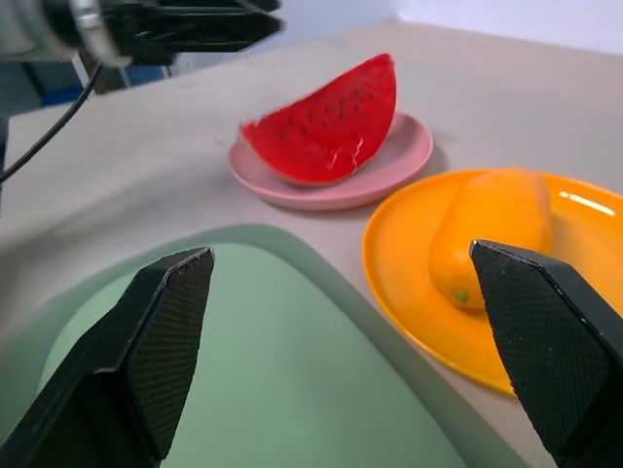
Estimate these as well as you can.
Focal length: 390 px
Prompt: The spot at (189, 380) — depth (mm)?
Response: 83 mm

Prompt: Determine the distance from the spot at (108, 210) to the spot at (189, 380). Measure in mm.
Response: 328 mm

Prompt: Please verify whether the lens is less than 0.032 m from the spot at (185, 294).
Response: No

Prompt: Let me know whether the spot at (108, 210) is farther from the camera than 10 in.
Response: Yes

